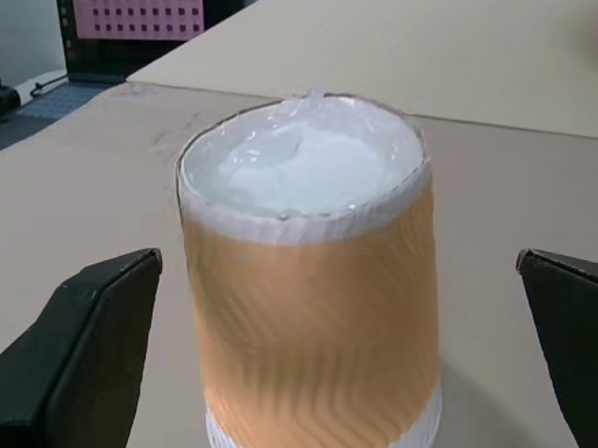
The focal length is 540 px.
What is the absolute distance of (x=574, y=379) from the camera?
0.280 feet

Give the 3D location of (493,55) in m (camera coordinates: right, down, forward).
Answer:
(0.127, -0.111, 0.352)

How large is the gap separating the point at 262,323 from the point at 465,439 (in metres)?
0.072

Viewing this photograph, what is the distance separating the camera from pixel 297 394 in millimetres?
103

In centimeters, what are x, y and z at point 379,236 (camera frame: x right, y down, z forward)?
(1.3, 0.2, 9.0)

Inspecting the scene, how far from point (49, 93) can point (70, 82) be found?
4.3 cm

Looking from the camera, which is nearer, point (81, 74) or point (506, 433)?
point (506, 433)

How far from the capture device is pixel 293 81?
1.145 feet

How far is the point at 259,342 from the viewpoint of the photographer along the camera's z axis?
9.9 centimetres

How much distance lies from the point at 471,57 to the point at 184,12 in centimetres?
50.4

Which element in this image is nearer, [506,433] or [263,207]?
[263,207]

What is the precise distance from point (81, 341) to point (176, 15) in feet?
2.477

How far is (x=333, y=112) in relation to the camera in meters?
0.113

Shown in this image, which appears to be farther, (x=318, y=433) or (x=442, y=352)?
(x=442, y=352)

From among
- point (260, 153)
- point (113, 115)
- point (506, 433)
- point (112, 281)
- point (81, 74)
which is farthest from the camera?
point (81, 74)

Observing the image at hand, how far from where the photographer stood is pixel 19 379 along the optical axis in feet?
0.201

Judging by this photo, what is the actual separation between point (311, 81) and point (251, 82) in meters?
0.040

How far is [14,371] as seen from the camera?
0.062 m

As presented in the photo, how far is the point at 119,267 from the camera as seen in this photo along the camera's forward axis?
88 millimetres

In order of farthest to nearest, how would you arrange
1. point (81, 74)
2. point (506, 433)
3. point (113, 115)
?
point (81, 74), point (113, 115), point (506, 433)

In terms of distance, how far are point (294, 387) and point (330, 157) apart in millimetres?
44

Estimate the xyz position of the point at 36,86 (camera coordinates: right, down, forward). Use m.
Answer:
(-0.451, -0.237, 0.914)

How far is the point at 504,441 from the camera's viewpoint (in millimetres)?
133
